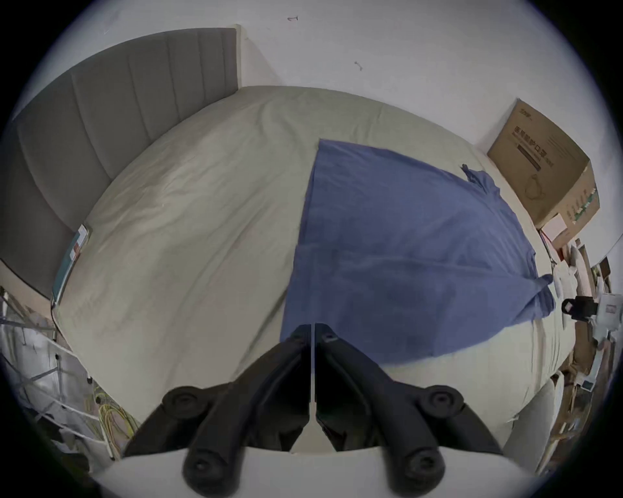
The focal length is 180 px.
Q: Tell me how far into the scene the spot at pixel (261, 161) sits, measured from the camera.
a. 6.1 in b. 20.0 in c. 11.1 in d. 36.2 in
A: c.
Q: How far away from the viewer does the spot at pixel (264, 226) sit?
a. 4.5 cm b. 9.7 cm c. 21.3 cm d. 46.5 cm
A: c.
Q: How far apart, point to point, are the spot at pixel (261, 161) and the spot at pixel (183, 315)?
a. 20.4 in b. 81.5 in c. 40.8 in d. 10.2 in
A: d.
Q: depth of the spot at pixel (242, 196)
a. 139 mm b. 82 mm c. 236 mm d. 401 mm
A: c.
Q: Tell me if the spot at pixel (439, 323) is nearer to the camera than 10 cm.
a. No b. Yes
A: a.
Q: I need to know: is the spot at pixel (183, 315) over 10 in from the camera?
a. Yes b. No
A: b.
